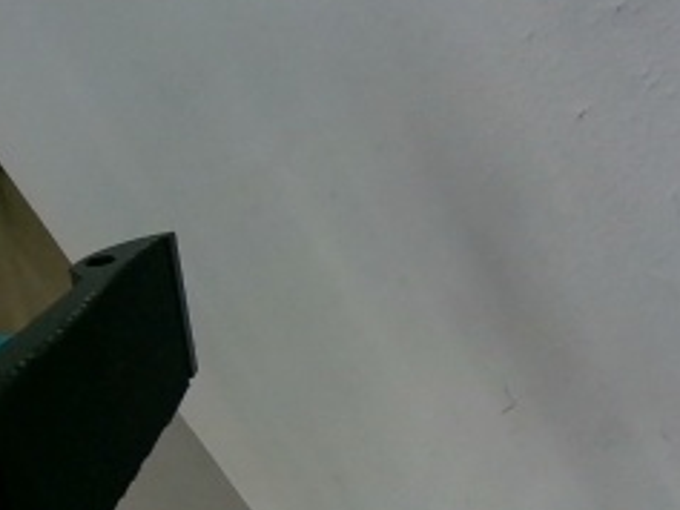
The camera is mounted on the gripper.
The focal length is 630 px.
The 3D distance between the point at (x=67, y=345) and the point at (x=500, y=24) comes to 160 millimetres.
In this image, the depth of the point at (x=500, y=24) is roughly 187 millimetres.
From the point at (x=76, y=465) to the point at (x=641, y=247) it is 172 millimetres.
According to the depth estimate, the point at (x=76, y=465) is 75 millimetres from the camera.
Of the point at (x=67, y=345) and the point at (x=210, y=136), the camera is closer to the point at (x=67, y=345).
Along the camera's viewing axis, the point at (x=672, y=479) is 199 millimetres out.
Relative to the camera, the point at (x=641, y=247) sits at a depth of 189 millimetres.
